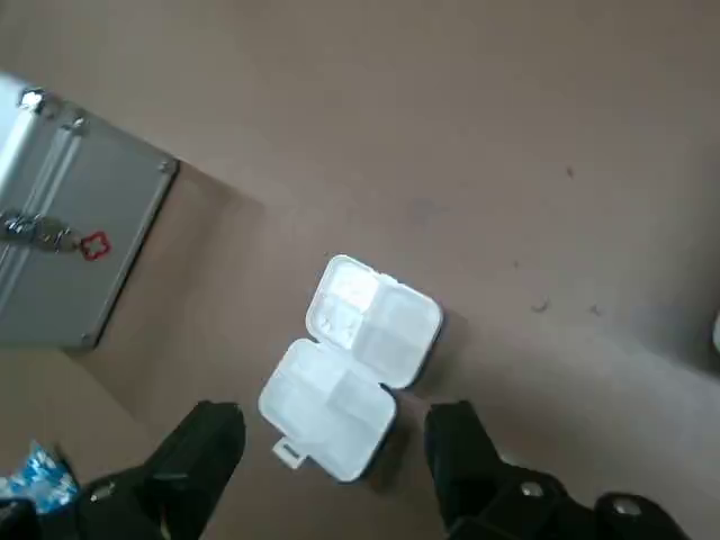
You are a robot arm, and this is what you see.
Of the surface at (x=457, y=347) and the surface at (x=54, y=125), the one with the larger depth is the surface at (x=54, y=125).
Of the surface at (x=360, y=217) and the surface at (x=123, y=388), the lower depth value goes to the surface at (x=360, y=217).
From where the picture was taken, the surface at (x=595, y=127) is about 0.319 meters away.
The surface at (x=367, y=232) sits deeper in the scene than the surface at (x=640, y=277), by 0.097 meters.
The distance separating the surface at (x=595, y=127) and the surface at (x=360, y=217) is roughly 0.197 meters.
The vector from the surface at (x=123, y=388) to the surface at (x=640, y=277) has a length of 0.507 meters.
